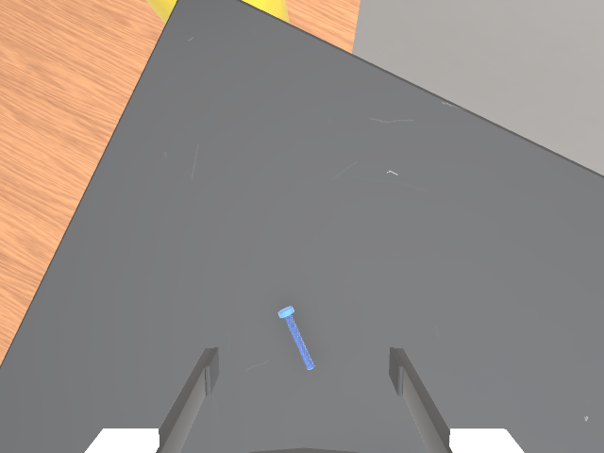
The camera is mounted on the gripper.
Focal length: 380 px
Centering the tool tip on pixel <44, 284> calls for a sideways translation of 13 cm left.
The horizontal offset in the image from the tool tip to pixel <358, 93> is 3 cm right.
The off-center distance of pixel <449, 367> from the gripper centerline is 7 cm right.
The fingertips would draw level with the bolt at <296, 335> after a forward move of 3 cm.
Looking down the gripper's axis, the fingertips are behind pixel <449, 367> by 3 cm.
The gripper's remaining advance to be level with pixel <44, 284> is 5 cm.
